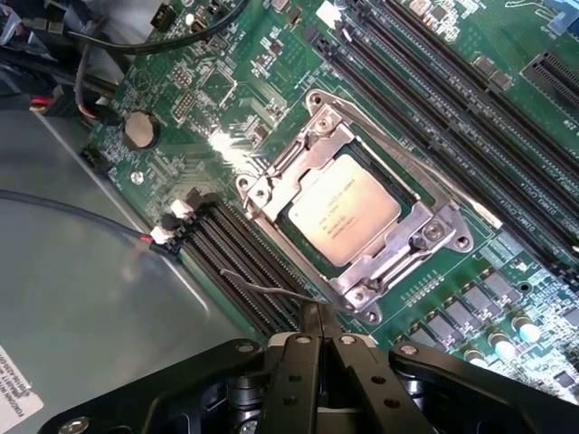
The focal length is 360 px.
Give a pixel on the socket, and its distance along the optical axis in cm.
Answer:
(412,243), 16.1 cm

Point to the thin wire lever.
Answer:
(262, 289)

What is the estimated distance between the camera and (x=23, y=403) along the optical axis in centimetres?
11.1

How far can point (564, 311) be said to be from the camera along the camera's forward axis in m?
0.15

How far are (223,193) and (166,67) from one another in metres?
0.08

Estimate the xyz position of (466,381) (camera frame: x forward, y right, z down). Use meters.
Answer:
(0.087, 0.044, 0.039)

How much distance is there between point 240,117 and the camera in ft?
0.61

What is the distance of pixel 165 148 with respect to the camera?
0.20 meters

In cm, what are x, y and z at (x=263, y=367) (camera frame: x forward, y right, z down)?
(10.3, -0.7, 4.3)

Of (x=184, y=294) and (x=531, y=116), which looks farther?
(x=184, y=294)

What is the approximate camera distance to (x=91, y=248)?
0.17 metres

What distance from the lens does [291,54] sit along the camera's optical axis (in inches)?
6.74

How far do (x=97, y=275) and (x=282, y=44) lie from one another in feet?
0.46

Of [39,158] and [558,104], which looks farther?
[39,158]

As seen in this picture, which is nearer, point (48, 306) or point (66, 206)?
point (48, 306)

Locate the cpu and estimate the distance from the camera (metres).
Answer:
(345,209), 0.166 metres

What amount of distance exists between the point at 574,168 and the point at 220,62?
166 millimetres

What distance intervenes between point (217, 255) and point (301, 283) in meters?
0.05

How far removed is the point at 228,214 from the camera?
0.19 metres

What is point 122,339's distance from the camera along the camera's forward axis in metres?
0.15
